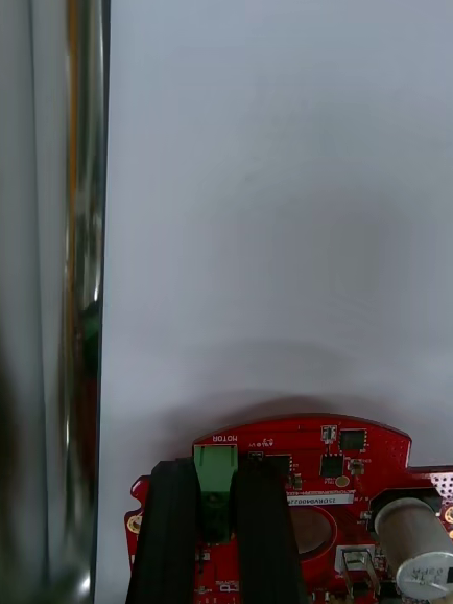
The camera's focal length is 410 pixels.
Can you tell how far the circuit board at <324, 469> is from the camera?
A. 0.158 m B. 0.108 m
B.

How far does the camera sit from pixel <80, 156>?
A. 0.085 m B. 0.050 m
A.

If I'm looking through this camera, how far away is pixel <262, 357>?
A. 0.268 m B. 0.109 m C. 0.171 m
B.

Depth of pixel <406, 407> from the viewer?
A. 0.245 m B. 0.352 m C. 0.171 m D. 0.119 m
D.

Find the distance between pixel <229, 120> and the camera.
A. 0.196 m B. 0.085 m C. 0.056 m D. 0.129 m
B.

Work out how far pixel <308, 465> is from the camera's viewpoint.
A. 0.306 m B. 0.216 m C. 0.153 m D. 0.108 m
D.

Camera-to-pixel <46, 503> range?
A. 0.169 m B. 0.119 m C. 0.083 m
B.

